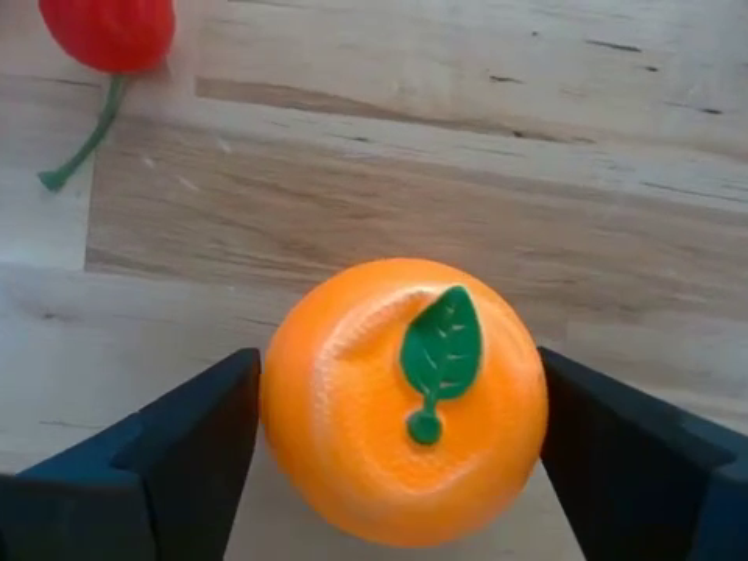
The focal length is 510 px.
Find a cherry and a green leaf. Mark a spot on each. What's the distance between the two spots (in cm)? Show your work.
Cherry: at (109, 31), depth ~ 10.2 cm
Green leaf: at (444, 342), depth ~ 8.3 cm
Offset in the image plane ~ 8.8 cm
Depth offset = 10.2 - 8.3 = 1.9 cm
Total distance = sqrt(offset in the image plane**2 + depth offset**2) = sqrt(8.8**2 + 1.9**2) = 9.0 cm
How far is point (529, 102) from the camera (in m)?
0.12
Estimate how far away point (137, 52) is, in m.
0.11
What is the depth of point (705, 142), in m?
0.12
